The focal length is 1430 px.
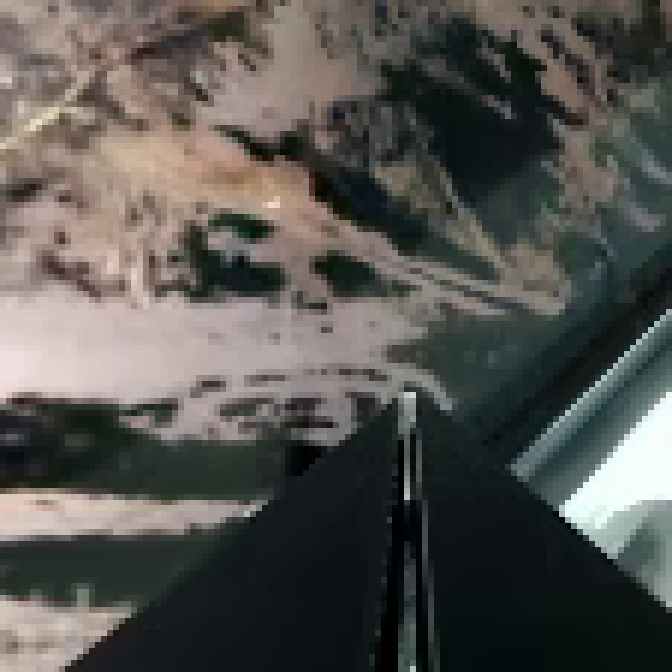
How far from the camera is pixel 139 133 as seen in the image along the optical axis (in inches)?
19.54

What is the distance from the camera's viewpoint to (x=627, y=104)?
2.338 ft

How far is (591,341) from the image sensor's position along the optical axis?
67.8cm

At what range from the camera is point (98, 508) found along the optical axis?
0.475 meters

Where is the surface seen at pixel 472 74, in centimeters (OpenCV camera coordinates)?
(6.1, -11.6, 62.7)

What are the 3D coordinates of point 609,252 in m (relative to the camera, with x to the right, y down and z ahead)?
(0.134, -0.041, 0.693)

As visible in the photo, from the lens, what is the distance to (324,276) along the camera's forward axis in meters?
0.554

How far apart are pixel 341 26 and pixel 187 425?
0.178 metres

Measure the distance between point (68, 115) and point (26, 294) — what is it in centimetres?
6.3

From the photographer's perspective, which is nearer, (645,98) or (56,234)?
(56,234)

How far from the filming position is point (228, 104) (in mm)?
526

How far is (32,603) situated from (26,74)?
16.9cm

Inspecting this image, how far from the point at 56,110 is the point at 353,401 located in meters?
0.166

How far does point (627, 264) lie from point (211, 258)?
10.53 inches

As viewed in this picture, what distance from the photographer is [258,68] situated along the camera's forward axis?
0.538 metres

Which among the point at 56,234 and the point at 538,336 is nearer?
the point at 56,234

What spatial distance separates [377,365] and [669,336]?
0.219 meters

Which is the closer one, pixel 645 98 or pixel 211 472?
pixel 211 472

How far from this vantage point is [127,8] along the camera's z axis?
1.628 feet

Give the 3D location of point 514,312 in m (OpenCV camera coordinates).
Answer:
(0.080, -0.011, 0.638)

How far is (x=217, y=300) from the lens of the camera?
20.29 inches
